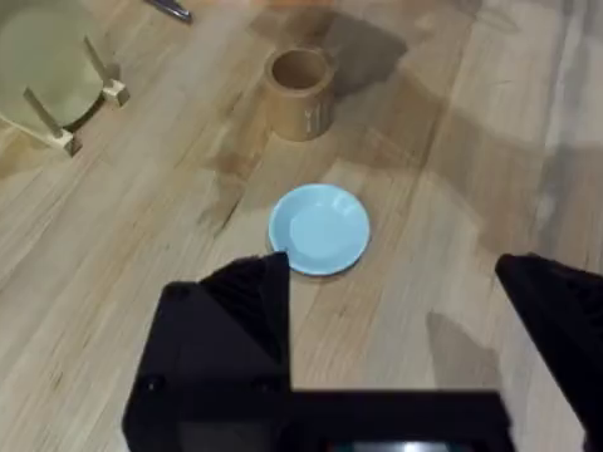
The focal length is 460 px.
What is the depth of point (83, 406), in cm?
31.3
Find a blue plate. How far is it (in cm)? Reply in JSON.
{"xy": [320, 219], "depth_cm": 36.8}
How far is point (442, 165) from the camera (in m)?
0.392
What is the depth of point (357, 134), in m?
0.409
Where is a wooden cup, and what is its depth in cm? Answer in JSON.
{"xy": [300, 68], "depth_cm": 39.1}
